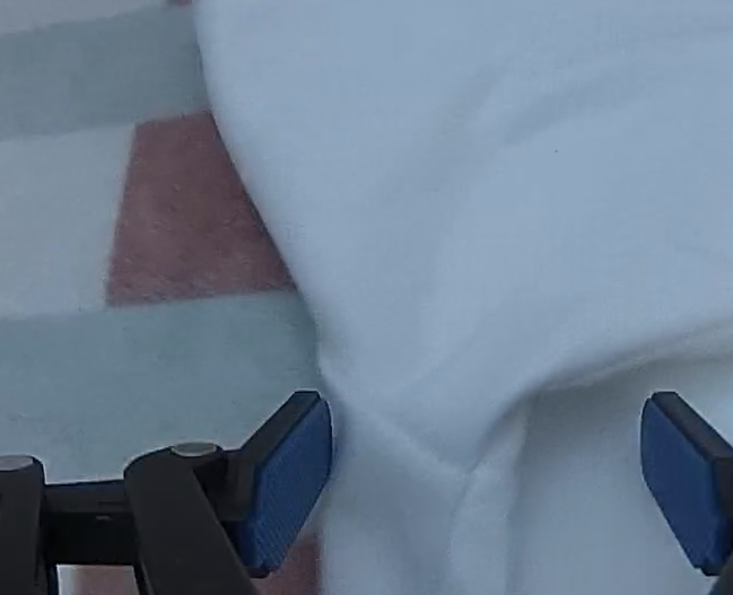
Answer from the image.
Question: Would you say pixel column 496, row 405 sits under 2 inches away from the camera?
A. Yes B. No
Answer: B. No

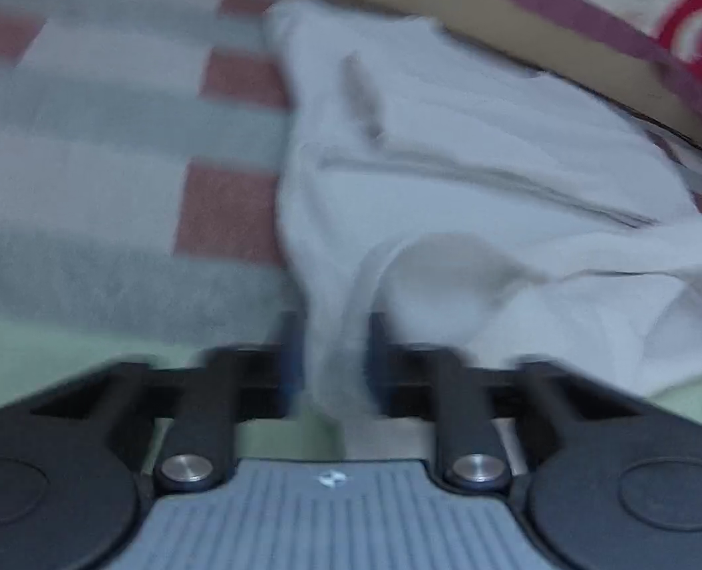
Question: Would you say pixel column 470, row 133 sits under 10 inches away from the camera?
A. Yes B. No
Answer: B. No

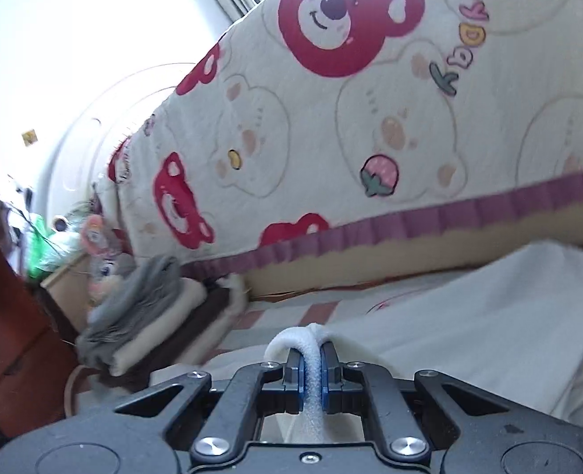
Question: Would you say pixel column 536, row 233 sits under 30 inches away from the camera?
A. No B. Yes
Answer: B. Yes

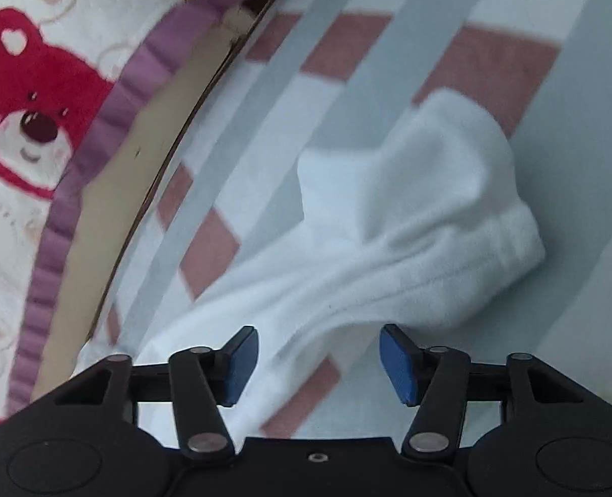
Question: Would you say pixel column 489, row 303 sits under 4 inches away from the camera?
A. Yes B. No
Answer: B. No

